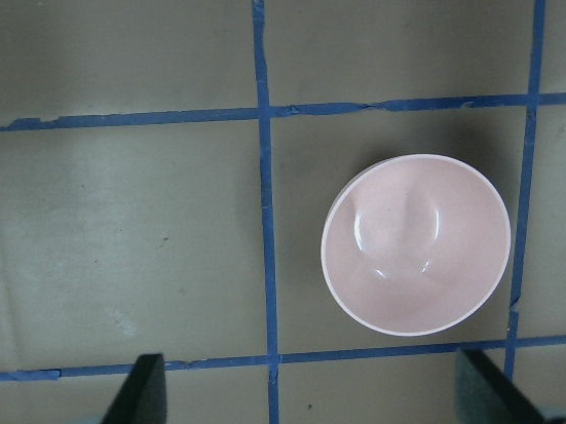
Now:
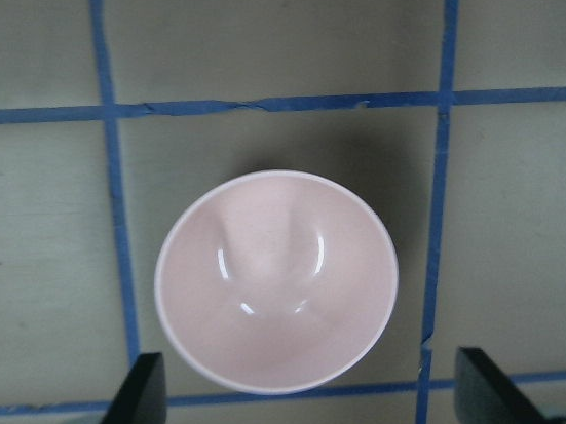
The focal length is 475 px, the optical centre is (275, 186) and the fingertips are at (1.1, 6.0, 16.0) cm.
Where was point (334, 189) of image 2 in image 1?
[458, 166]
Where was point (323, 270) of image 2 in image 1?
[439, 241]
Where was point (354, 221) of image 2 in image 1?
[469, 196]
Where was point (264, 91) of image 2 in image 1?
[388, 95]
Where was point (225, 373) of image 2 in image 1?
[367, 320]
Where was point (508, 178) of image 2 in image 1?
out of view
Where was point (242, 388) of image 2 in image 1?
[381, 331]
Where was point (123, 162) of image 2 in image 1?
[273, 154]
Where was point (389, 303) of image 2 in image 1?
[502, 263]
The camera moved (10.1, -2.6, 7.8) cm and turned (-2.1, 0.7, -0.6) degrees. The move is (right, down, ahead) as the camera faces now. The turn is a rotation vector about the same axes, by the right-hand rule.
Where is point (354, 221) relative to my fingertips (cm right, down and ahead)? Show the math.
In image 1: (469, 196)
Lens distortion: small
With the camera's turn undone = (469, 196) rotated by (2.1, -0.7, 0.6) degrees = (462, 181)
Parallax in x = 462 - 354 = 108 px
Pixels from centre = 462 - 275 = 187 px
Depth = (focal length * move right - pixels from centre * move ahead) / parallax = (475 * 10.1 - 187 * 7.8) / 108 = (4797.5 - 1458.6) / 108 = 3338.9 / 108 = 30.9 cm
Right of the camera = (x - centre x) * depth / focal length = (354 - 275) * 30.9 / 475 = 5.1 cm
Down from the camera = (y - centre y) * depth / focal length = (221 - 186) * 30.9 / 475 = 2.3 cm
From the fingertips = (right, down, depth) - fingertips = (5.1, 2.3, 30.9) - (1.1, 6.0, 16.0) = (4.0, -3.7, 14.9) cm
Between the fingers? no
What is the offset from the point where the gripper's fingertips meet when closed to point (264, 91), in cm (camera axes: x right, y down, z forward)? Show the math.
In image 1: (388, 95)
Lens distortion: small
With the camera's turn undone = (388, 95) rotated by (2.1, -0.7, 0.6) degrees = (384, 78)
Parallax in x = 384 - 264 = 120 px
Pixels from centre = 384 - 275 = 109 px
Depth = (focal length * move right - pixels from centre * move ahead) / parallax = (475 * 10.1 - 109 * 7.8) / 120 = (4797.5 - 850.2) / 120 = 3947.3 / 120 = 32.9 cm
Right of the camera = (x - centre x) * depth / focal length = (264 - 275) * 32.9 / 475 = -0.8 cm
Down from the camera = (y - centre y) * depth / focal length = (91 - 186) * 32.9 / 475 = -6.6 cm
From the fingertips = (right, down, depth) - fingertips = (-0.8, -6.6, 32.9) - (1.1, 6.0, 16.0) = (-1.9, -12.6, 16.9) cm
Between the fingers? no
